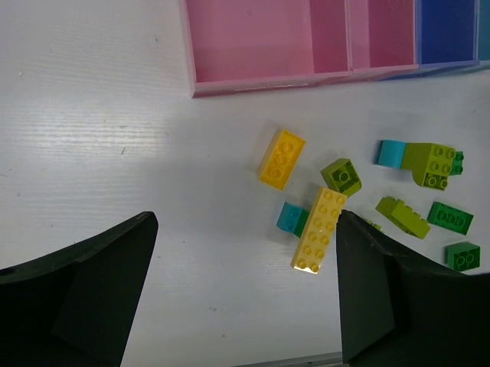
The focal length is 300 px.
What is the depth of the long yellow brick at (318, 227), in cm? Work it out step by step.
Real size ≈ 9.3 cm
Edges: (303, 270), (333, 190)
Size in pixels = √((333 - 303)² + (270 - 190)²) = 85 px
Distance = focal length × real size / size in pixels = 300 × 9.3 / 85 = 32.8 cm
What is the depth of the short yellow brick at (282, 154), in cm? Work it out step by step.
Real size ≈ 6.3 cm
Edges: (269, 184), (292, 133)
Size in pixels = √((292 - 269)² + (184 - 133)²) = 56 px
Distance = focal length × real size / size in pixels = 300 × 6.3 / 56 = 33.8 cm
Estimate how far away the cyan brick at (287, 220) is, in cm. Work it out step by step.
Real size ≈ 3.1 cm
Edges: (284, 230), (294, 206)
Size in pixels = √((294 - 284)² + (230 - 206)²) = 26 px
Distance = focal length × real size / size in pixels = 300 × 3.1 / 26 = 35.8 cm
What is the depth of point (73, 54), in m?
0.292
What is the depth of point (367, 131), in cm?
37.7
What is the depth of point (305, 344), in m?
0.405
